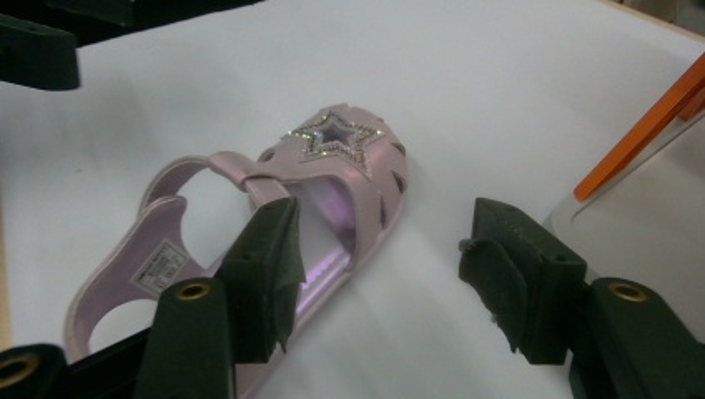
> What distance is point [140, 172] from the camera at?
A: 21.8 cm
B: 11.2 cm
A
> Using depth, how far is point [127, 142] from point [157, 127]?
A: 1.0 cm
B: 4.4 cm
C: 2.1 cm
C
> distance from point [140, 172] to point [233, 40]?
A: 29.1 cm
B: 15.0 cm
B
> Measured from the camera, is point [439, 383] farther than point [384, 60]?
A: No
B: Yes
A
